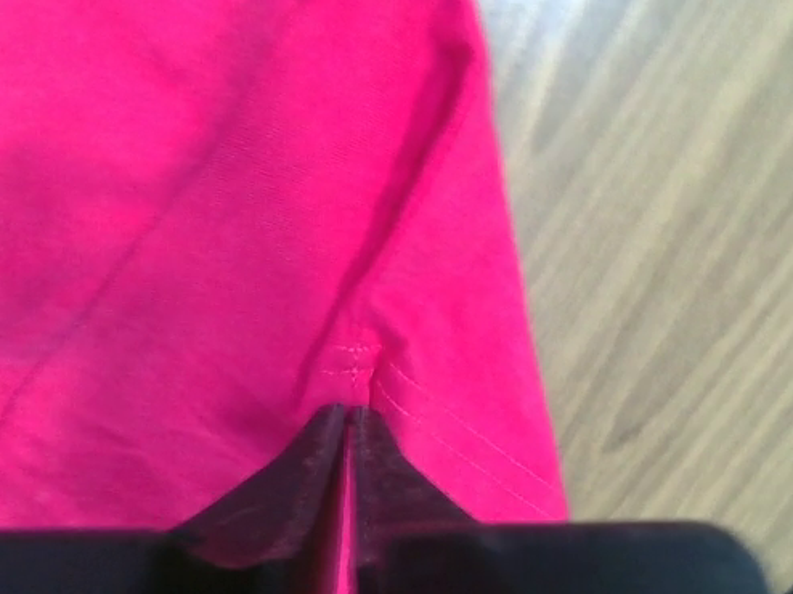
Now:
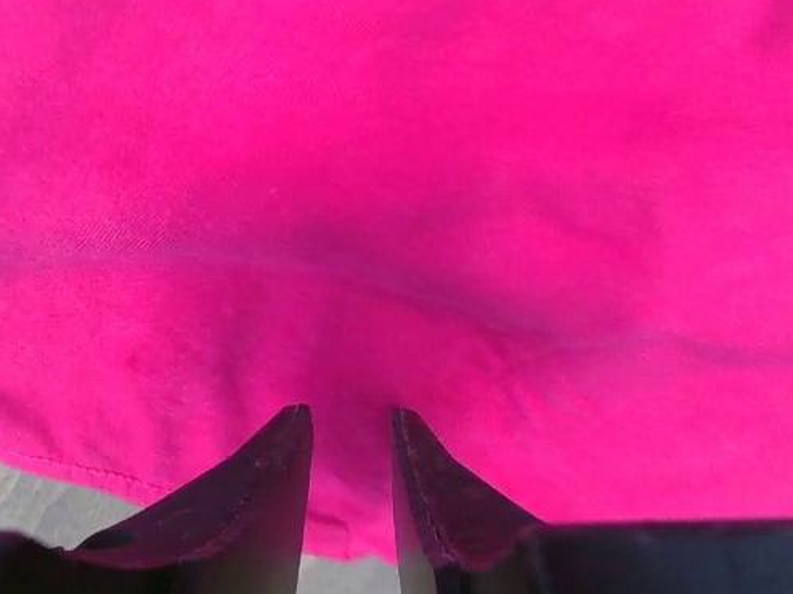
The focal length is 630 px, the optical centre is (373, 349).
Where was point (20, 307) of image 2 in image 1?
out of view
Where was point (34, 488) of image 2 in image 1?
out of view
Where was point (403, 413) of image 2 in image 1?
on the gripper
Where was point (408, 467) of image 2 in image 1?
on the gripper
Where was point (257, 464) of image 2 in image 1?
on the gripper
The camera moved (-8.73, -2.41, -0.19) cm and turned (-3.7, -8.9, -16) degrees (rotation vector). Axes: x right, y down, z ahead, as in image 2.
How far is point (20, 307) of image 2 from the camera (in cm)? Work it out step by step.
In image 1: out of view, so can't triangulate
Estimated depth ≈ 15.8 cm
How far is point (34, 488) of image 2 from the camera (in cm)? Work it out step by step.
In image 1: out of view, so can't triangulate
Estimated depth ≈ 19.0 cm
